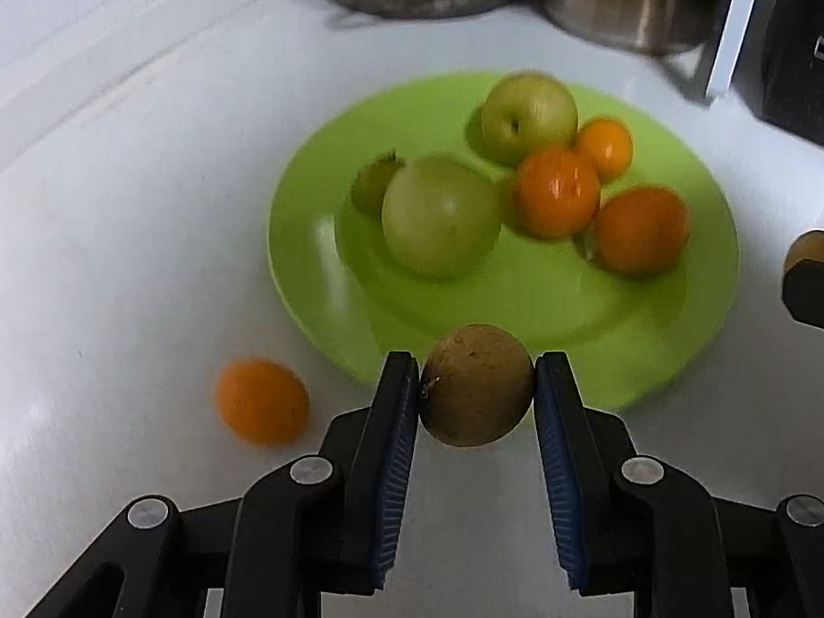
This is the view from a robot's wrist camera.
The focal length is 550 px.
the green plate at 627,333 depth (from camera) = 21.3 centimetres
depth to the large green apple at 528,111 = 26.3 centimetres
distance from the green plate at 627,333 to the small orange at 553,188 = 6.9 centimetres
the small orange at 553,188 camera range = 23.5 centimetres
